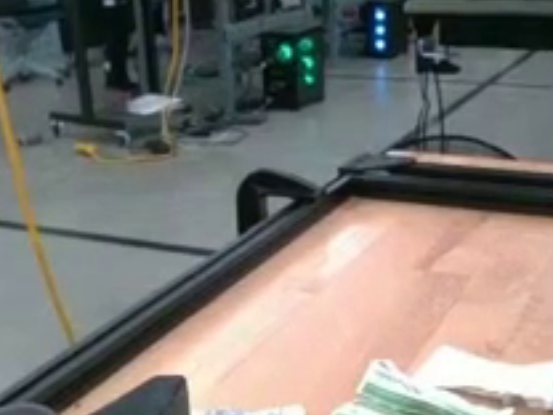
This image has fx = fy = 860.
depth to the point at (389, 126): 14.9 feet.
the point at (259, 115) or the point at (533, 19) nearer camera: The point at (533, 19).
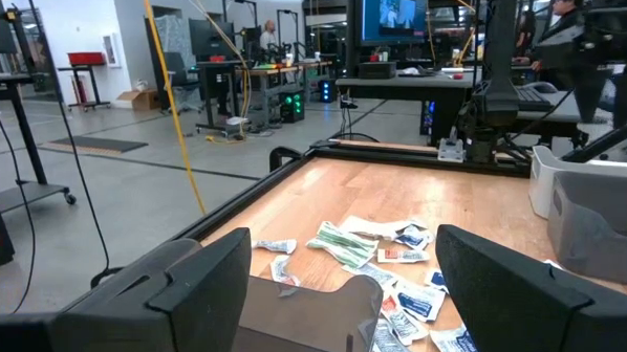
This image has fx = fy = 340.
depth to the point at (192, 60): 14.6 feet.
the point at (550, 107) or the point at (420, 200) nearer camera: The point at (420, 200).
